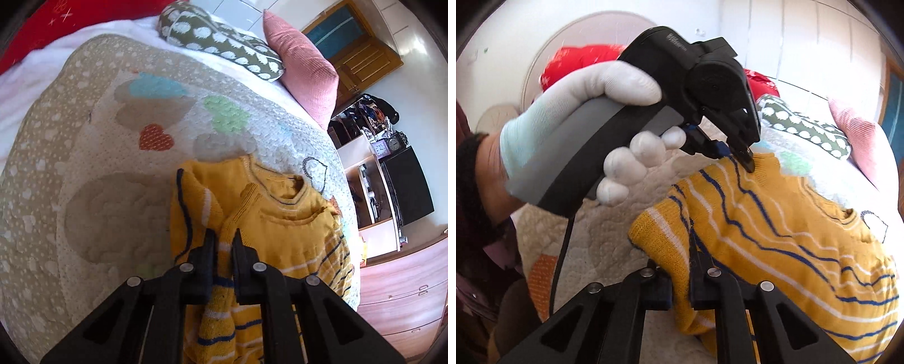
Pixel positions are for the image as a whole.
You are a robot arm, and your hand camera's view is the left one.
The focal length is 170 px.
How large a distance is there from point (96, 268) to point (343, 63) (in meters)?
3.36

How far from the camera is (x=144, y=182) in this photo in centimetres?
16.4

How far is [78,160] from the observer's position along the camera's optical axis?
4.97 inches

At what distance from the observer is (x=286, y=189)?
277 millimetres

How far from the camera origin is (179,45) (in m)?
0.29

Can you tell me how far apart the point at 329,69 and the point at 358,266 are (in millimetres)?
612

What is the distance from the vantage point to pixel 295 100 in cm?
56.5

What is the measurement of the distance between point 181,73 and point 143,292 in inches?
12.31

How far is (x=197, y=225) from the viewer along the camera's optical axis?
121mm

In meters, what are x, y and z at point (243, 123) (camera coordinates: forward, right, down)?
(0.292, 0.037, -0.116)

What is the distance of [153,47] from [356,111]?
93.02 inches

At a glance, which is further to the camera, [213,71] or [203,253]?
[213,71]

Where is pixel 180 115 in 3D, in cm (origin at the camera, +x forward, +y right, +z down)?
(22.3, -6.0, -10.3)

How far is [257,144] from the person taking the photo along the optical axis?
29.5cm

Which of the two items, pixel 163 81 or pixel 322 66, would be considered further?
pixel 322 66

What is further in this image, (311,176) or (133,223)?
(311,176)

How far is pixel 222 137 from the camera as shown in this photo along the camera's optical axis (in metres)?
0.25

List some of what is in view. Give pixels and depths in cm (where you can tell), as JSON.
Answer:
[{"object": "quilted bed cover", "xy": [117, 173], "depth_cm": 15.0}, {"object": "green patterned bolster", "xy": [220, 42], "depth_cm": 31.4}, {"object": "black television", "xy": [405, 187]}, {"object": "pink pillow", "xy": [305, 73], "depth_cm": 36.2}, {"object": "small yellow sweater", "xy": [291, 240], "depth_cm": 20.6}, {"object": "red blanket", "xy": [56, 25]}]
